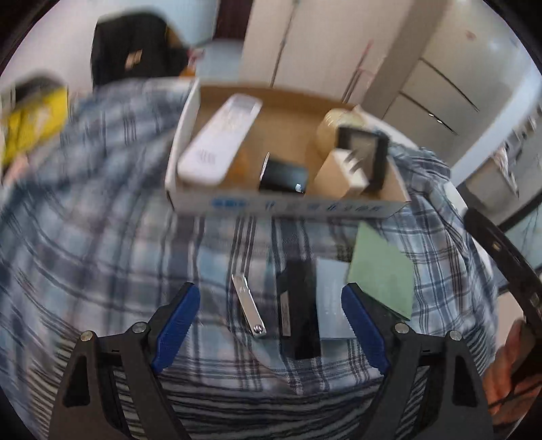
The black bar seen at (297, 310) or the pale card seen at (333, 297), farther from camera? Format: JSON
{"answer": "pale card"}

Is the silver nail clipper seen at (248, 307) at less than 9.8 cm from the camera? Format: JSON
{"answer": false}

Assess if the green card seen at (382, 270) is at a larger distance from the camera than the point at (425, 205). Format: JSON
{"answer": false}

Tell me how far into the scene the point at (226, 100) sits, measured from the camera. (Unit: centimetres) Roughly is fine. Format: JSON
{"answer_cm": 24}

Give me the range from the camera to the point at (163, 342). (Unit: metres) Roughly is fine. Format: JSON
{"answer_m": 0.06}

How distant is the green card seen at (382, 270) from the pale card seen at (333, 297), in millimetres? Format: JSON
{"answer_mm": 64}

